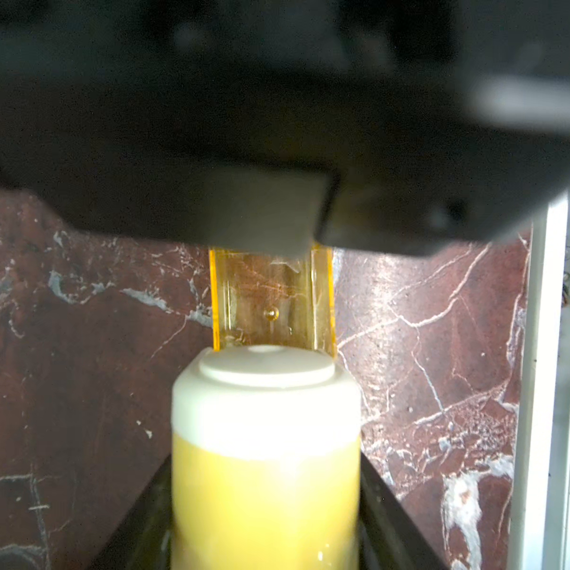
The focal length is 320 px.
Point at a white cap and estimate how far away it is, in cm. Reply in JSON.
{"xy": [262, 402], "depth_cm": 6.4}
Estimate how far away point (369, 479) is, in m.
0.08
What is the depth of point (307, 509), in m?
0.06
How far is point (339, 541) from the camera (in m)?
0.07
